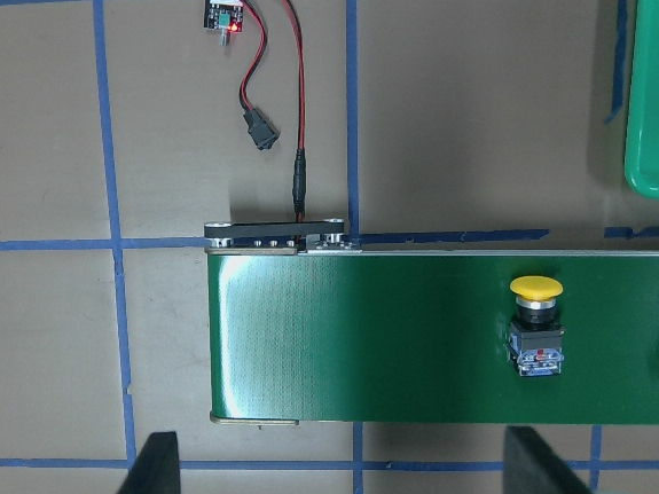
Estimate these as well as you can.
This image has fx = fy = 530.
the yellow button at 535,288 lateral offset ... 181 mm to the right
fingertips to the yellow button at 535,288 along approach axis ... 275 mm
